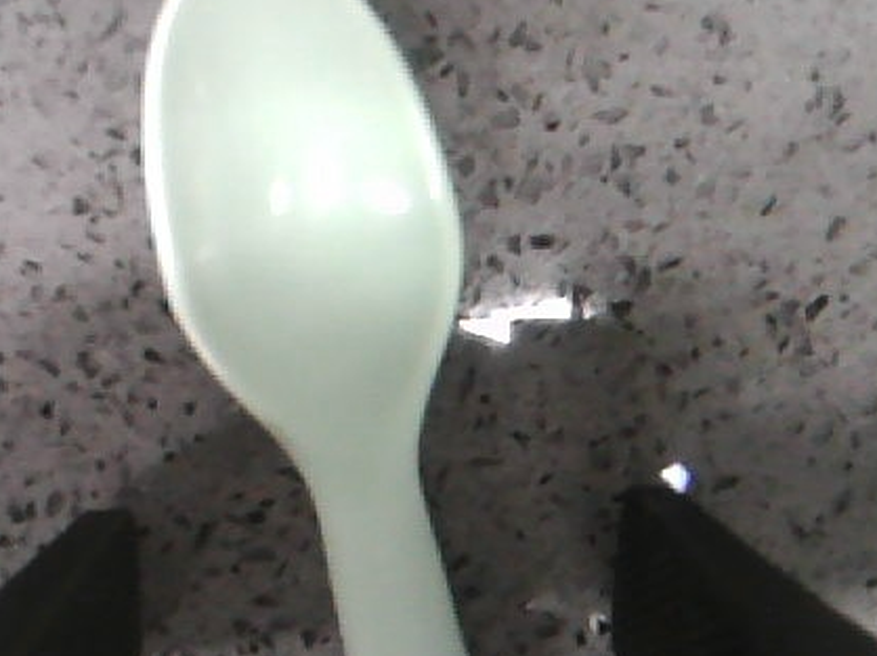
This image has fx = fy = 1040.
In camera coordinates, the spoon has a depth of 113 millimetres.
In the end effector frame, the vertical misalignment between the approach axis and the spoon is 44 millimetres up.
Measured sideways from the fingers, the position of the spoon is 8 millimetres to the left.
